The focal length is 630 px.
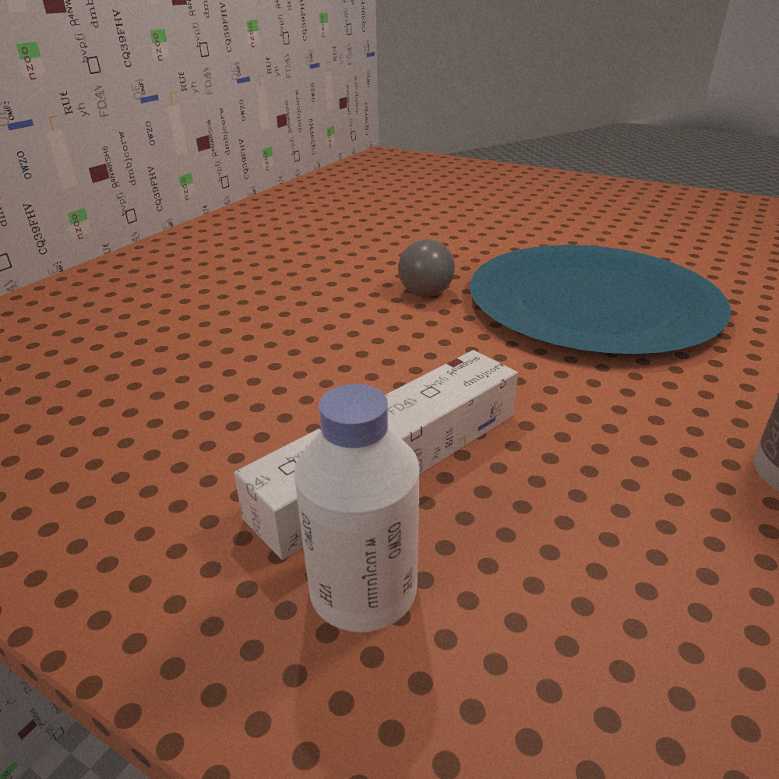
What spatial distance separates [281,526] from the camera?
34.1 centimetres

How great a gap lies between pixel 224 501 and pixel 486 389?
187 mm

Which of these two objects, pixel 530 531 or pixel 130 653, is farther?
pixel 530 531

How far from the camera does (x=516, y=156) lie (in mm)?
3584

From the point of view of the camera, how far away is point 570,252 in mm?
697

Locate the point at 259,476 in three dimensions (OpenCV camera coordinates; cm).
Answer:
(-7.4, 4.9, 35.5)

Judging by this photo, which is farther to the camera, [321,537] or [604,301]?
[604,301]

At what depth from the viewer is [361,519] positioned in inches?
10.69

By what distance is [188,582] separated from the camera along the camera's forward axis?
13.49 inches

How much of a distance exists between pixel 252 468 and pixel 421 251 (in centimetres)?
31.8

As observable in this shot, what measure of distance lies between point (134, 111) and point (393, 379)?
0.48m

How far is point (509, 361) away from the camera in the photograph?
53.0cm

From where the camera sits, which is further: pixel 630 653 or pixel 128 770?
pixel 128 770

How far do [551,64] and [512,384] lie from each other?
394.6 centimetres

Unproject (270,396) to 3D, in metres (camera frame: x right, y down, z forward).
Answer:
(-0.093, 0.006, 0.490)

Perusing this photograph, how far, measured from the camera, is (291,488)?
1.135 ft

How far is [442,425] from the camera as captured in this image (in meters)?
0.41
